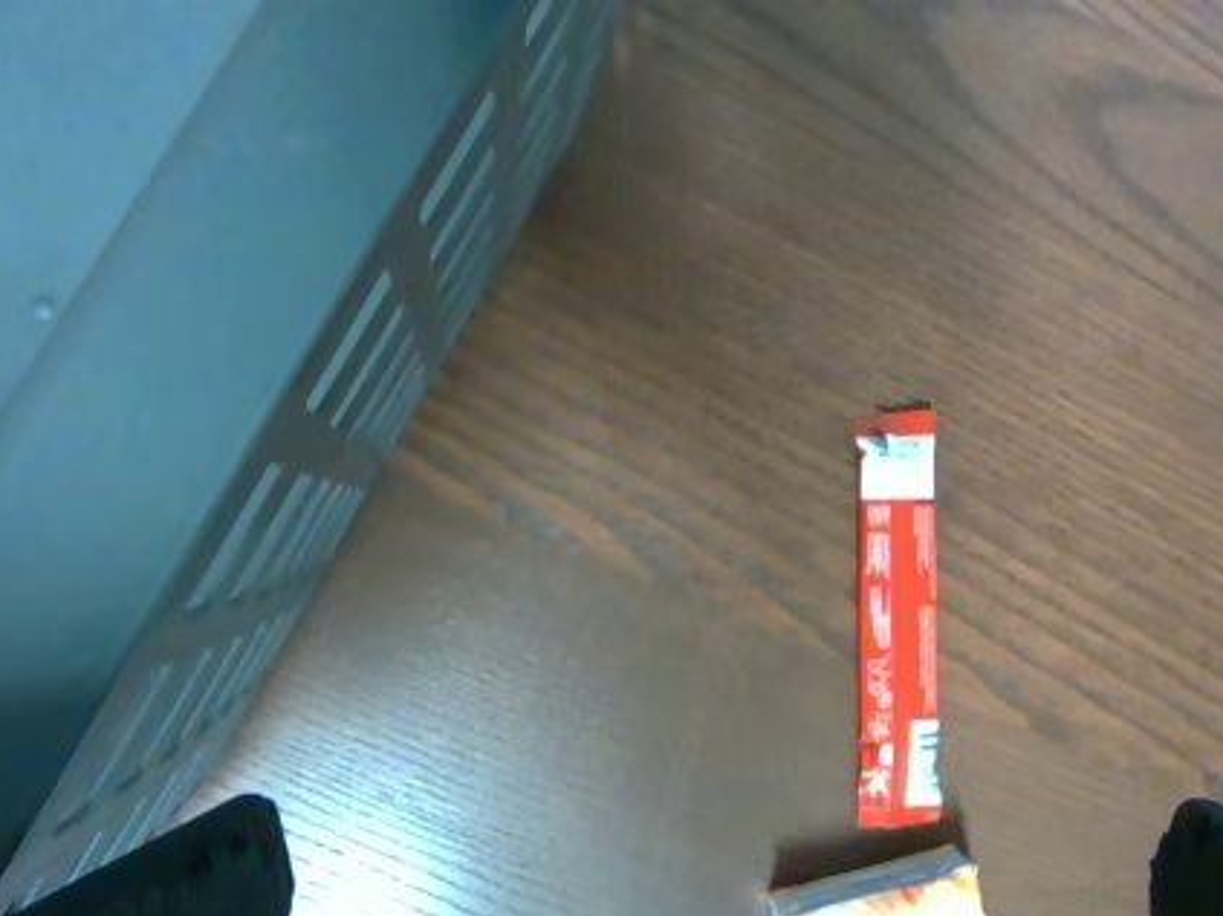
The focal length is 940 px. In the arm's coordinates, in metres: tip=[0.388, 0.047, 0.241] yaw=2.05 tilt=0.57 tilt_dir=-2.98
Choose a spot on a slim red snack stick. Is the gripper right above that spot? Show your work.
Slim red snack stick: at (900, 790)
Spot straight below the gripper: (573, 667)
Offset right in the picture ≈ 0.120 m
Offset up in the picture ≈ -0.046 m
Picture right, in the arm's axes = (cos(yaw), sin(yaw)) = (cos(2.05), sin(2.05)) = (-0.461, 0.887)
Picture up, in the arm's axes = (-sin(yaw), cos(yaw)) = (-0.887, -0.461)
Move = offset right × picture right + offset up × picture up = 0.120 × (-0.461, 0.887) + (-0.046) × (-0.887, -0.461) = (-0.015, 0.128) m
New position = tip + move = (0.388, 0.047) + (-0.015, 0.128) = (0.373, 0.175) m
Distance to move = √((-0.015)² + 0.128²) = 0.129 m
Lined up (within 0.02 m)? 0.129 ≥ 0.02, so no
